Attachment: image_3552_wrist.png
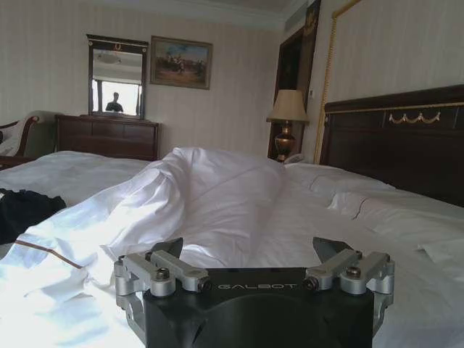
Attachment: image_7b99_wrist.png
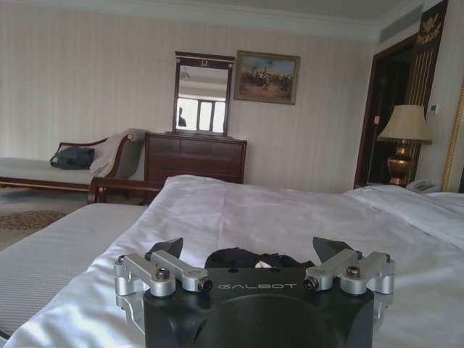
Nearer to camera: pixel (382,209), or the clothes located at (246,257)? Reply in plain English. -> Between pixel (382,209) and the clothes located at (246,257), the one more in the foreground is the clothes located at (246,257).
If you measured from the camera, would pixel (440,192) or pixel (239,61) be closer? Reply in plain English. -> Between pixel (440,192) and pixel (239,61), the one more in the foreground is pixel (440,192).
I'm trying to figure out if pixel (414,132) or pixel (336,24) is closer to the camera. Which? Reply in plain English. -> Checking pixel (414,132) against pixel (336,24), the one with less depth is pixel (414,132).
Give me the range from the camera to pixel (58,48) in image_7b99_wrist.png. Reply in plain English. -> Seen from the camera, pixel (58,48) in image_7b99_wrist.png lies at a depth of 3532 mm.
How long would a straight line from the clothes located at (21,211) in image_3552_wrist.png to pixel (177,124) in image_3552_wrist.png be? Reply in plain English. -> The Euclidean distance from the clothes located at (21,211) in image_3552_wrist.png to pixel (177,124) in image_3552_wrist.png measures 3367 mm.
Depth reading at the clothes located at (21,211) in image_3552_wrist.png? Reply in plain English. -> From where the picture was taken, the clothes located at (21,211) in image_3552_wrist.png is about 739 mm away.
